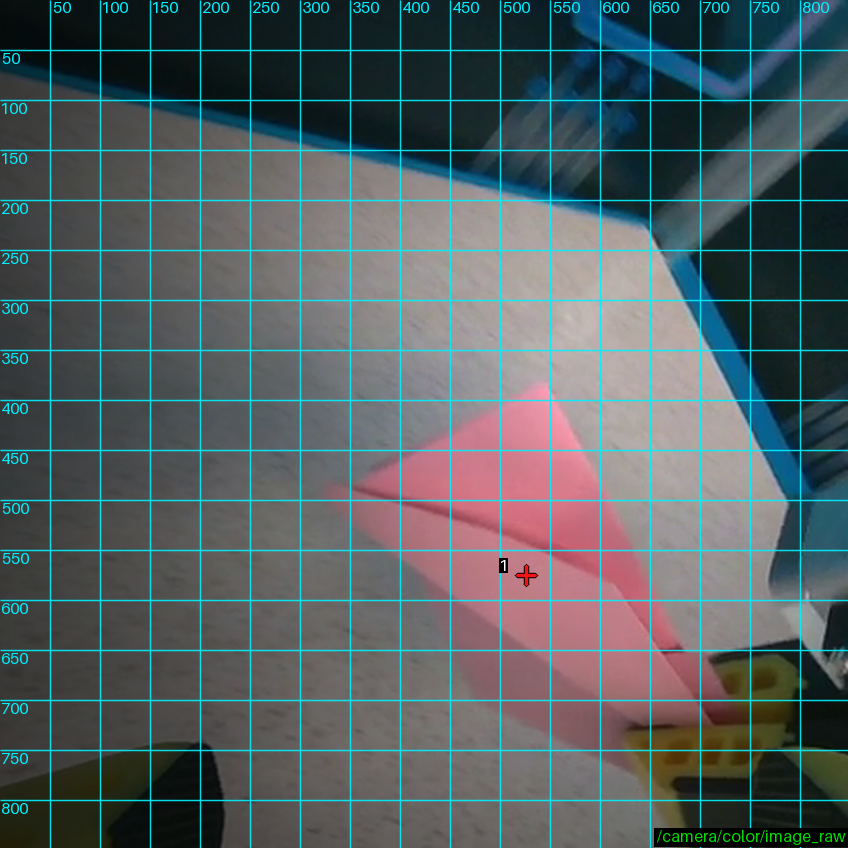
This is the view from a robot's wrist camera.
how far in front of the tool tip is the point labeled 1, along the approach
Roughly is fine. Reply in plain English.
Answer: 141 mm forward.
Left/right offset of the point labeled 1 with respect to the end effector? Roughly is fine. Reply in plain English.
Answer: For the point labeled 1: 12 mm right.
